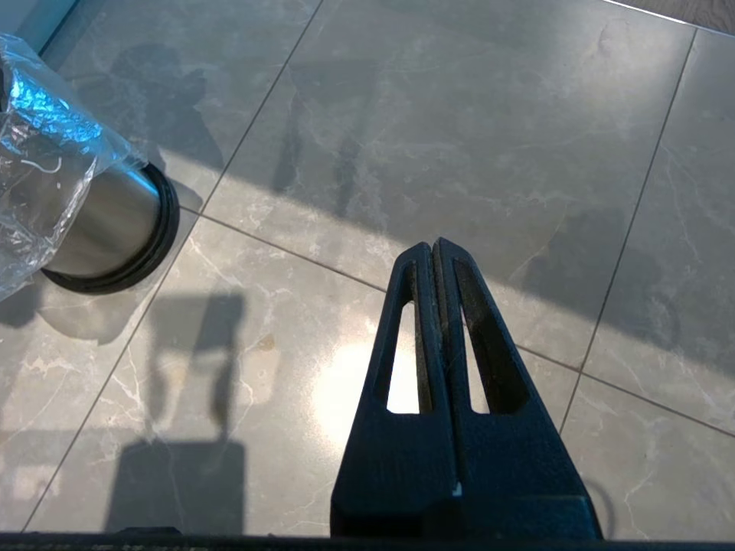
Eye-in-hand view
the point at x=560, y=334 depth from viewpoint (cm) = 63.2
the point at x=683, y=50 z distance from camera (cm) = 72.0
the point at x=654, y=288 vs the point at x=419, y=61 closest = point at x=654, y=288
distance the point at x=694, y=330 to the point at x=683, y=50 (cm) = 43.0
